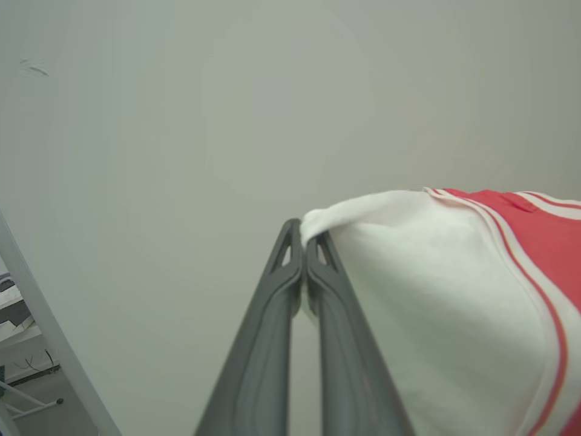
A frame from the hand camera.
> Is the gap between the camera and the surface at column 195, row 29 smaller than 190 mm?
No
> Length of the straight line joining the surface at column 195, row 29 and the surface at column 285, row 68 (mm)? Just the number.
115
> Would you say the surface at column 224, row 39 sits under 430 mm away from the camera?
Yes
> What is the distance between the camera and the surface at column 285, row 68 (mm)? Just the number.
348
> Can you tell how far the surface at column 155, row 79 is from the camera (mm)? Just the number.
342
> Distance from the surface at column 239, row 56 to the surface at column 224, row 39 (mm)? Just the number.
27
